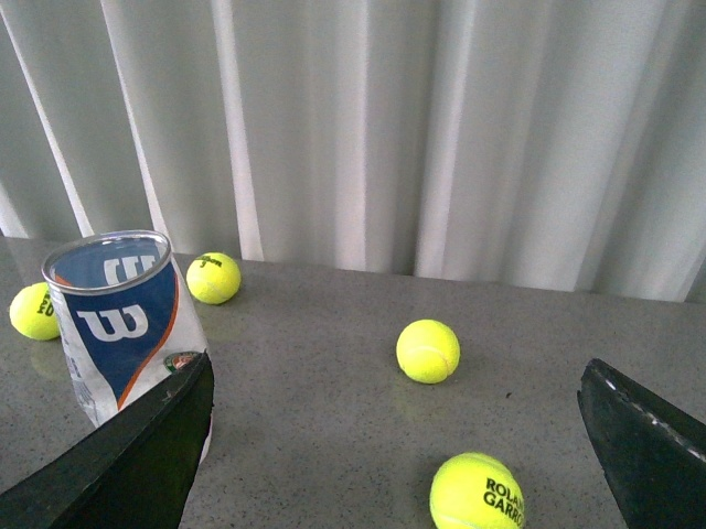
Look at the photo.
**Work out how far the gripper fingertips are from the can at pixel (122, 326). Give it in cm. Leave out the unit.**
22.9

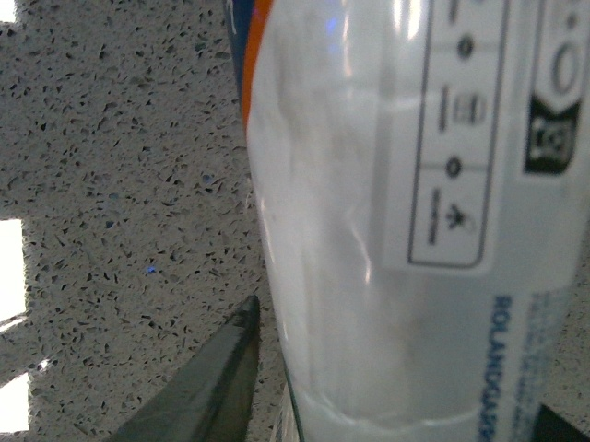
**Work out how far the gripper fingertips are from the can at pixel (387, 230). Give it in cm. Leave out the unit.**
5.1

